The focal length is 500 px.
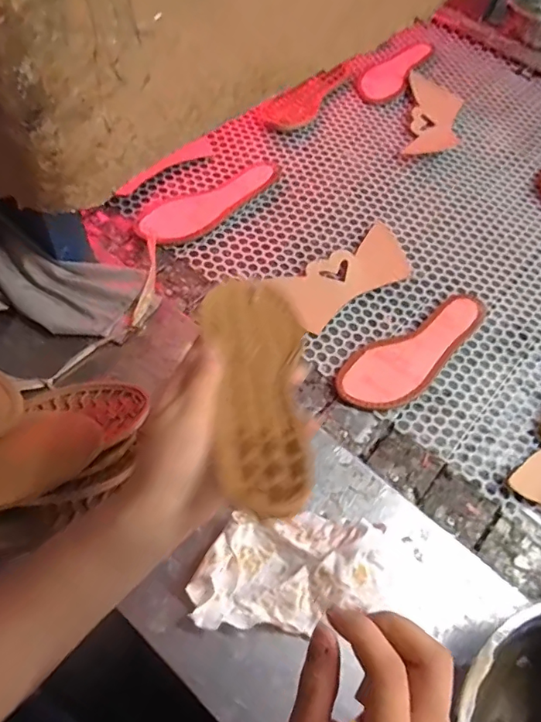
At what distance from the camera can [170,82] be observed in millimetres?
464

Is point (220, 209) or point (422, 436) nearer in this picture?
point (422, 436)

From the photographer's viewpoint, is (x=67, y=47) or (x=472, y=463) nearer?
(x=67, y=47)

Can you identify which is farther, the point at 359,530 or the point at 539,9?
the point at 539,9

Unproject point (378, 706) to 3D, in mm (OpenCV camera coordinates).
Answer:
(49, 157, 228)

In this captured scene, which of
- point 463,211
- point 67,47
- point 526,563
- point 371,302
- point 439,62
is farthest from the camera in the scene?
point 439,62

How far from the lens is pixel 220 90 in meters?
0.515

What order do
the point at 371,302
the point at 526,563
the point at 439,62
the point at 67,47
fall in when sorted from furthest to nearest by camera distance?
the point at 439,62 > the point at 371,302 > the point at 526,563 > the point at 67,47

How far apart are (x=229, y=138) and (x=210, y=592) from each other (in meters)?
0.611

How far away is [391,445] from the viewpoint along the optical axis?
52.1 centimetres

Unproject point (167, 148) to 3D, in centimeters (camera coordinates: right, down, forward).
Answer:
(-10.2, -21.2, 50.0)

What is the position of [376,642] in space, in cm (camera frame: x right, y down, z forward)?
(5.1, 13.5, 24.1)

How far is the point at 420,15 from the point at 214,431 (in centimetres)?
72.6

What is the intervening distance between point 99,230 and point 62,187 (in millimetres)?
195

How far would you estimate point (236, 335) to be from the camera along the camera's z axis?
37.8 centimetres

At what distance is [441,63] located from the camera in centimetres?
88.9

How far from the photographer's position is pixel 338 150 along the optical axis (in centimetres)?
75.2

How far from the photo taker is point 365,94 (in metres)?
0.826

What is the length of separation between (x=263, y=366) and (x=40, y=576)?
19.5cm

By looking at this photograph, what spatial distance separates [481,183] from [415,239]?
0.549 ft

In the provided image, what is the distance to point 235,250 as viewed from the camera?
24.88 inches

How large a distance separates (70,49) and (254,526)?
1.312 feet

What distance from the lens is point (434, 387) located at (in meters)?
0.557
